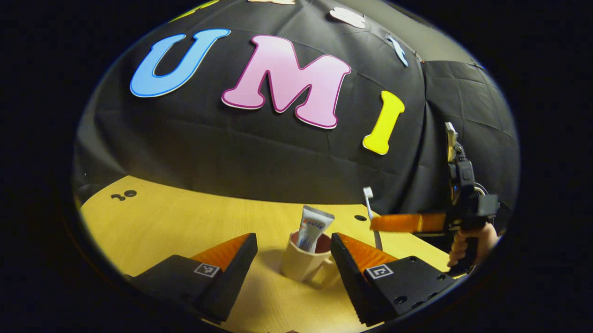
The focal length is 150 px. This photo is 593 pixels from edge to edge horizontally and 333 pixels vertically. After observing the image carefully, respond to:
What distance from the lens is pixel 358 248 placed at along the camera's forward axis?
10.5cm

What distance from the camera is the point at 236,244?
0.359 ft

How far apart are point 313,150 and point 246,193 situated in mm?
266

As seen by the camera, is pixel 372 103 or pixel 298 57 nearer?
pixel 298 57

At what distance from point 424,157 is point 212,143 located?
3.327ft

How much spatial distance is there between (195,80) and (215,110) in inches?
5.07

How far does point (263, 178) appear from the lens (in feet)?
1.491

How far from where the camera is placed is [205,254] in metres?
0.083

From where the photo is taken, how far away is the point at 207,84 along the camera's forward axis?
11.48 inches

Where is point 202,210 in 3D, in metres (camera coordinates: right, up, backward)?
(-0.255, -0.134, -0.331)

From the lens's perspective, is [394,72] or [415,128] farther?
[415,128]

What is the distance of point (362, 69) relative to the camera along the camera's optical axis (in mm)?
420

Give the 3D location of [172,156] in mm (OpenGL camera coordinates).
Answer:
(-366, 37, -329)

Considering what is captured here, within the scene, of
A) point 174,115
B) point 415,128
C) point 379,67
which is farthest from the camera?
point 415,128

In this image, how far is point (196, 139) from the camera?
1.111ft

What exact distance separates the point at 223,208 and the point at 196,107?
0.328 m

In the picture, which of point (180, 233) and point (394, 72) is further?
point (394, 72)

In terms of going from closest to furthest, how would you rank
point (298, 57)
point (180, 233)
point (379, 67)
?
point (180, 233), point (298, 57), point (379, 67)

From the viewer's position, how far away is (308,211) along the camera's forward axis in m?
0.183

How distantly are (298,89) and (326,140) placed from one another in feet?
0.656

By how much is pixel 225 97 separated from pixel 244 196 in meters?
0.346

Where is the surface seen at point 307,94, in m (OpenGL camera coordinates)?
(0.033, 0.238, -0.391)

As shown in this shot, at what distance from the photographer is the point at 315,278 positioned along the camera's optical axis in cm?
20.6
